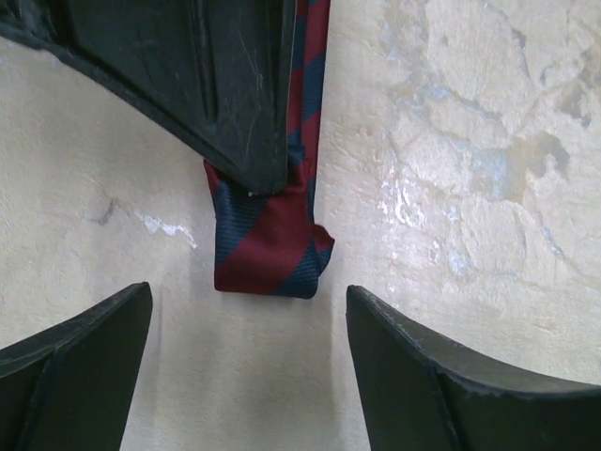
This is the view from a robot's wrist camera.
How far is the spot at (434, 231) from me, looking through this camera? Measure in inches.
The spot at (434, 231) sits about 7.1 in away.
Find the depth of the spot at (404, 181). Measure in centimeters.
About 18.3 cm.
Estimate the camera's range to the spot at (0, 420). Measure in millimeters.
The depth is 61 mm.
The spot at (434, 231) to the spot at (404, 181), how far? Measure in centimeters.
Just about 2.5 cm.
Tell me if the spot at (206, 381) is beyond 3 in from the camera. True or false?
true
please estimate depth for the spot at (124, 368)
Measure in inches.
It's roughly 4.6 in from the lens.
